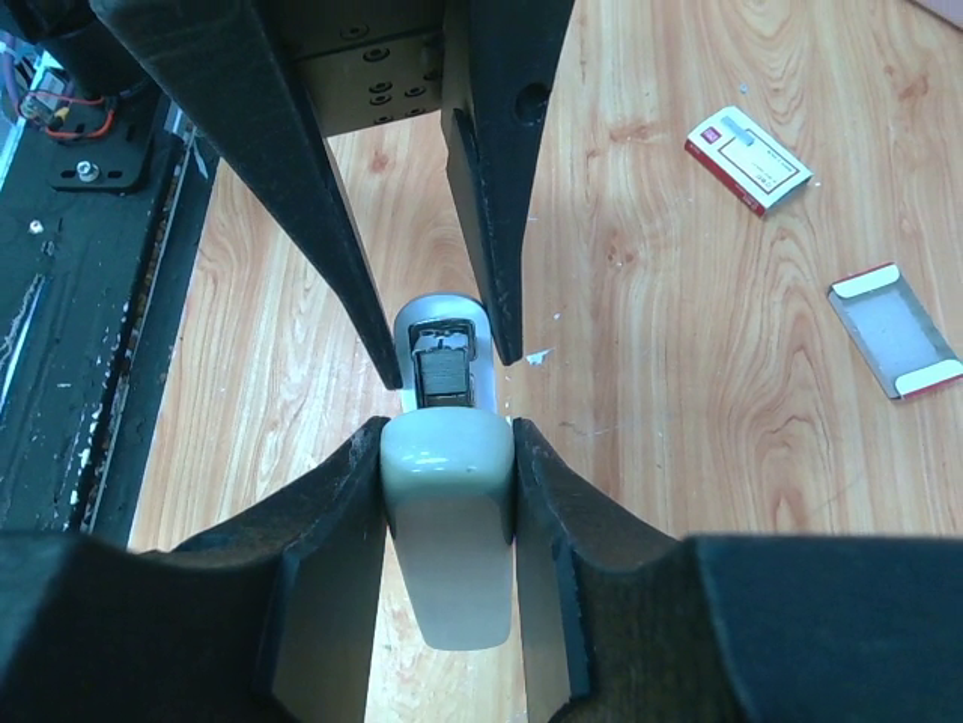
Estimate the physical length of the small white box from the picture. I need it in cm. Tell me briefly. around 6.9 centimetres
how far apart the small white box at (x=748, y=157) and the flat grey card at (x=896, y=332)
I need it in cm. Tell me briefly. Straight line: 13.1 centimetres.
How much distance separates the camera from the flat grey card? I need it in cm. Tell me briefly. 31.9 centimetres or so.
